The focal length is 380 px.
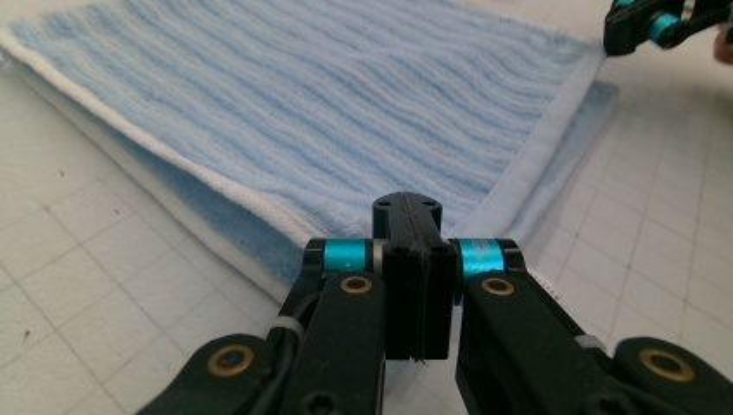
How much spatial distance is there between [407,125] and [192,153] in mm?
105

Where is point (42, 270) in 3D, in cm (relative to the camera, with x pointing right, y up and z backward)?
(-10.6, -2.1, -12.2)

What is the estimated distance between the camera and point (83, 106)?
17.3 centimetres

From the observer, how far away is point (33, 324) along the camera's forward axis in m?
0.112

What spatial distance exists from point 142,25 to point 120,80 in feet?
0.193

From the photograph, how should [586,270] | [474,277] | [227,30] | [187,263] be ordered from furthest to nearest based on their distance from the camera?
[227,30]
[586,270]
[187,263]
[474,277]

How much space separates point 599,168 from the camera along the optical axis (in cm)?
19.8

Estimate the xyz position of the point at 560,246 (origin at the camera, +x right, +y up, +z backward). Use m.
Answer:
(0.083, -0.017, -0.160)

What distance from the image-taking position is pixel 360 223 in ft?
0.455

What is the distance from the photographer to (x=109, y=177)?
150 mm

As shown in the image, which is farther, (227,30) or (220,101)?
(227,30)

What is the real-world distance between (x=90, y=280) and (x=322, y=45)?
18.1 centimetres

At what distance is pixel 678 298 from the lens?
0.152 m

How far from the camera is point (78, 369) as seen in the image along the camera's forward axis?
4.18 inches

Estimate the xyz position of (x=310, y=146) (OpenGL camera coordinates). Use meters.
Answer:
(-0.027, 0.029, -0.177)

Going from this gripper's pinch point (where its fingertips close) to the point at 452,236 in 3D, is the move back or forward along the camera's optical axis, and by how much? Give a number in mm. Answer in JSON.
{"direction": "forward", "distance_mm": 35}

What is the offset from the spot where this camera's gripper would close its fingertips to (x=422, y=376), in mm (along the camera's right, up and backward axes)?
(8, -46, -5)

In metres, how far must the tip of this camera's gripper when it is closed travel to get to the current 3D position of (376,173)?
0.062

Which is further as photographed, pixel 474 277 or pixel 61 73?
pixel 61 73

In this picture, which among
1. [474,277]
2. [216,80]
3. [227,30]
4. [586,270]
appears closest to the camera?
[474,277]

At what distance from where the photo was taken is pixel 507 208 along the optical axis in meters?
0.165

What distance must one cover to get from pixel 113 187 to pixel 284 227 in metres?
0.074

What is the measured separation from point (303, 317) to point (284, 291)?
0.200ft

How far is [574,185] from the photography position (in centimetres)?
18.6

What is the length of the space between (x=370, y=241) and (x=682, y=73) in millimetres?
334

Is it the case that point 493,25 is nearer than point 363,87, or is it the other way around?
point 363,87

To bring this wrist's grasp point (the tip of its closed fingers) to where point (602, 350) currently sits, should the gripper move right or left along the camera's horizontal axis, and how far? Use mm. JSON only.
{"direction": "right", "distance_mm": 29}
